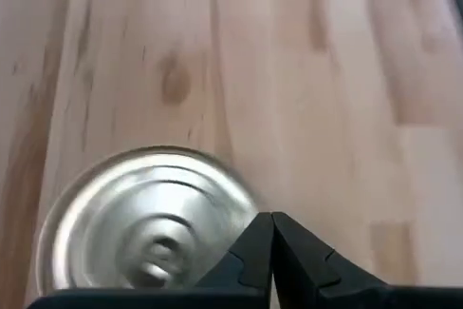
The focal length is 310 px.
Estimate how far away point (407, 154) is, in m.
0.22
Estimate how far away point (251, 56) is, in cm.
21.1
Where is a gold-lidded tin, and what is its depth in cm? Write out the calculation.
Position in the image: (152, 214)
Endpoints: (44, 223), (256, 212)
Apparent span = √((256 - 44)² + (223 - 212)²) = 212 px
True span ≈ 10.6 cm
Depth = focal length · true span / apparent span = 310 · 10.6 / 212 = 15.5 cm
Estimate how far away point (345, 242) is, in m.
0.18
